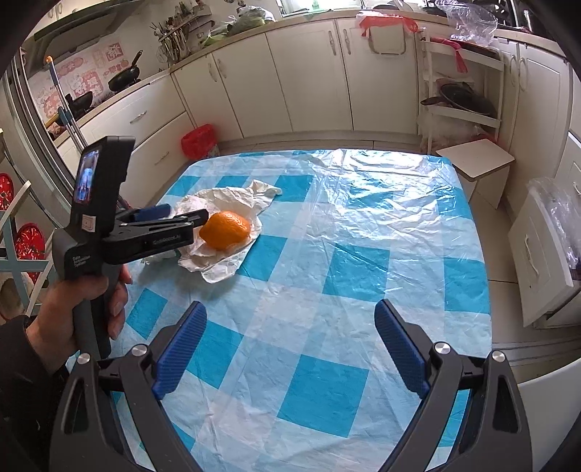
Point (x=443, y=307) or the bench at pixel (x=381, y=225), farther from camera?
bench at pixel (x=381, y=225)
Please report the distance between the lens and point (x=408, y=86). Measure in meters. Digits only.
0.775
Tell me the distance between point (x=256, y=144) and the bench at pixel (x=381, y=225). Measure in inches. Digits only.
54.2
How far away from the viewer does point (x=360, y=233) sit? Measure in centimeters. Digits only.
22.1
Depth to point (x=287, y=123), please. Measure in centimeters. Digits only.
120.9
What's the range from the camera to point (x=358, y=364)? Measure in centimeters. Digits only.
14.4
